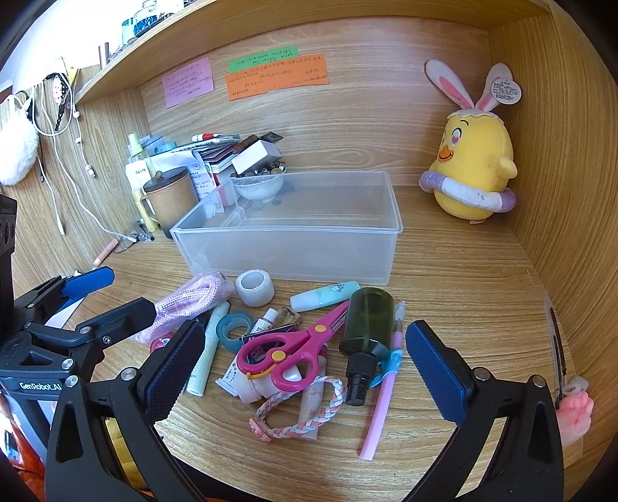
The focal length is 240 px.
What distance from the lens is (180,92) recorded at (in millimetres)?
402

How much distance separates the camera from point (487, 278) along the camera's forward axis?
0.224m

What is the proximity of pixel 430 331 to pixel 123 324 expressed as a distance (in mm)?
152

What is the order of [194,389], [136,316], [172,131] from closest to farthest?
[136,316]
[194,389]
[172,131]

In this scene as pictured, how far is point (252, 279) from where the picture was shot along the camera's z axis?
0.261 metres

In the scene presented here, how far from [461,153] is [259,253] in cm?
29.8

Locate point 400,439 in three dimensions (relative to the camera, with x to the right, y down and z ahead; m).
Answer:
(0.069, 0.132, 0.124)

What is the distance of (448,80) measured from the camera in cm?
25.9

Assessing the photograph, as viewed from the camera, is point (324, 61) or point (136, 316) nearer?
point (136, 316)

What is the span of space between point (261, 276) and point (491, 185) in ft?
1.056

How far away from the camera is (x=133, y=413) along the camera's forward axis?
0.043m

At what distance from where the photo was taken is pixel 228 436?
14.1 centimetres

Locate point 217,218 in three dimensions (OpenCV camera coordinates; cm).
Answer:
(-13.5, -5.8, 35.1)

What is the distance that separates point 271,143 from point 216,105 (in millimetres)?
163

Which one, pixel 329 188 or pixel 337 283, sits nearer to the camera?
pixel 337 283

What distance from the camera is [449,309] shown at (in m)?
0.207

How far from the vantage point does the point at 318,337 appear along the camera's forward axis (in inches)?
7.12

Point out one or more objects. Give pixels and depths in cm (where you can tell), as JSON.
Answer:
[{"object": "clear plastic bin", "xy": [294, 239]}, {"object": "white tape roll", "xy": [255, 288], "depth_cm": 23.9}, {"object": "dark green spray bottle", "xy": [367, 328], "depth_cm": 17.1}, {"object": "yellow plush chick", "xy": [471, 170], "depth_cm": 24.6}, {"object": "braided cord", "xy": [313, 424]}]
